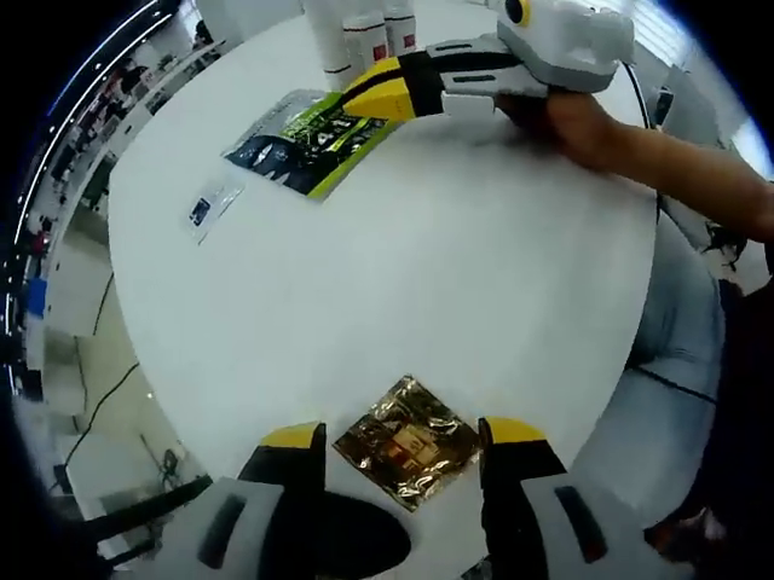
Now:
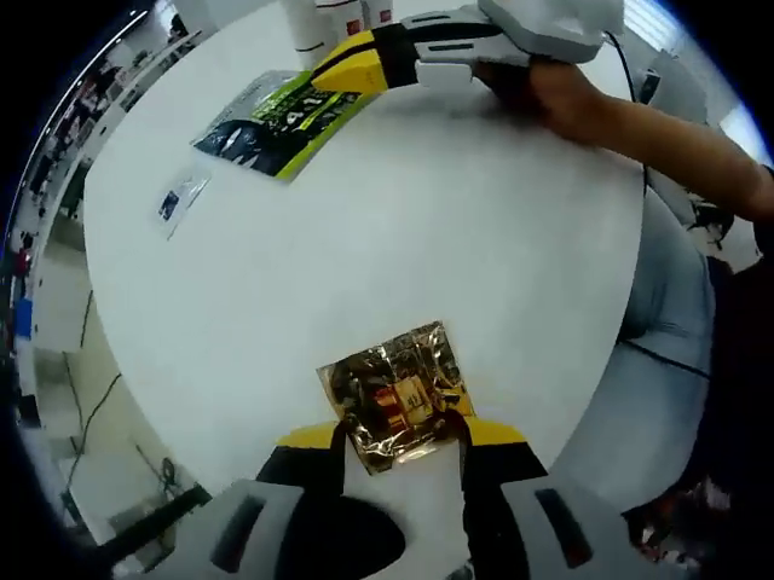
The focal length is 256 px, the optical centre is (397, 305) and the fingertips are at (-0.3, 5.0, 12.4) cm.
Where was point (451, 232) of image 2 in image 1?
[472, 258]
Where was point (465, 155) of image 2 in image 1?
[487, 182]
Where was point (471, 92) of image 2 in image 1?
[493, 121]
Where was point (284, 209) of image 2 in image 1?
[314, 227]
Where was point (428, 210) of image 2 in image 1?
[451, 237]
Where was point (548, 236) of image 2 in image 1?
[562, 263]
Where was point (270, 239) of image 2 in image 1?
[300, 255]
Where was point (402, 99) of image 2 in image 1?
[428, 127]
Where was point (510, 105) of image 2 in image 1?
[530, 134]
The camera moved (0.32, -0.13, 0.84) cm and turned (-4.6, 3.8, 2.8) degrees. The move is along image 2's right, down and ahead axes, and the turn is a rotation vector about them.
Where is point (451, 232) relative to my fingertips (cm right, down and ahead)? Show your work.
In image 1: (472, 258)
Lens distortion: small
Without the rotation = (472, 258) rotated by (4.6, -3.8, -2.8) degrees = (452, 234)
Disparity in y = 234 - 232 = 2 px, too small to triangulate
Estimated depth ~ 13.2 cm
Right of the camera ~ 2.9 cm
Down from the camera ~ -3.9 cm
From the fingertips = (right, down, depth) - fingertips = (2.9, -3.9, 13.2) - (-0.3, 5.0, 12.4) = (3.2, -8.9, 0.8) cm
Between the fingers? no
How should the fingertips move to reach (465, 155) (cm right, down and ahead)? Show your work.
In image 1: (487, 182)
Lens distortion: too large to triangulate
Estimated depth ~ 14.0 cm
Right of the camera ~ 4.3 cm
Down from the camera ~ -9.6 cm
From the fingertips = (right, down, depth) - fingertips = (4.3, -9.6, 14.0) - (-0.3, 5.0, 12.4) = (4.6, -14.6, 1.6) cm
Between the fingers? no
